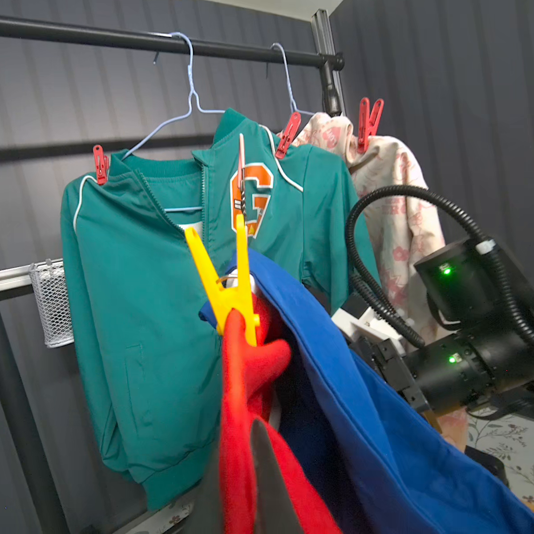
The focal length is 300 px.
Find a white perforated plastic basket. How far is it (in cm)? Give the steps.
Location: (47, 273)
Edge pixels: (45, 262), (57, 346)
Span in pixels = sqrt((57 - 45)^2 + (346 - 262)^2) = 85 px
Real span ≈ 11.2 cm
Distance from the camera = focal length * real span / span in pixels = 300 * 11.2 / 85 = 39.5 cm
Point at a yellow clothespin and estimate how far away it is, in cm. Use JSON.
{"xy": [228, 299], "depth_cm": 14.8}
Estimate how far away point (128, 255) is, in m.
0.396
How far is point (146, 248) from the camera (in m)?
0.400
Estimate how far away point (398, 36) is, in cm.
67.1
